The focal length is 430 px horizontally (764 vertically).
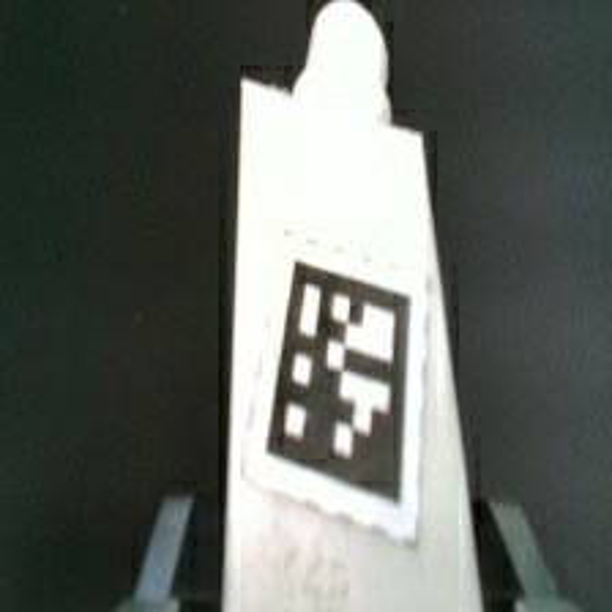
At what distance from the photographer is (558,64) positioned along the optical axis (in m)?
0.129

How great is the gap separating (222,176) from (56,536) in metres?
0.067

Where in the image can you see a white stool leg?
(334, 301)

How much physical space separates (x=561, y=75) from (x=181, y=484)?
124mm

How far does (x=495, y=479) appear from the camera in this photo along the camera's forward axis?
95 millimetres

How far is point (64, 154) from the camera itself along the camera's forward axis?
13.4cm

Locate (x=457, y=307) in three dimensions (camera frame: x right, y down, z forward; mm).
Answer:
(37, 1, 108)

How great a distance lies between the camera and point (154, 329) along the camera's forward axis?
0.113m

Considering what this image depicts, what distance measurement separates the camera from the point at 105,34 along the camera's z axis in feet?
0.490

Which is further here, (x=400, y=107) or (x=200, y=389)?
(x=400, y=107)

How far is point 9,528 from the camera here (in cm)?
10.1

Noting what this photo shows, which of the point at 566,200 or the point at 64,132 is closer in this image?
the point at 566,200

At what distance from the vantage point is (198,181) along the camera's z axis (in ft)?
0.416

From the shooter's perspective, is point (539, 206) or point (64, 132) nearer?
point (539, 206)

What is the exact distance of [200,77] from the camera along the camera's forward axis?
13.9 centimetres

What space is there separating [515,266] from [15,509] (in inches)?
4.99

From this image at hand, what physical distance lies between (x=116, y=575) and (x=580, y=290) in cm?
11.6

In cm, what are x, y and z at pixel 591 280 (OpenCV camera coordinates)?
(7.0, -0.3, 10.8)
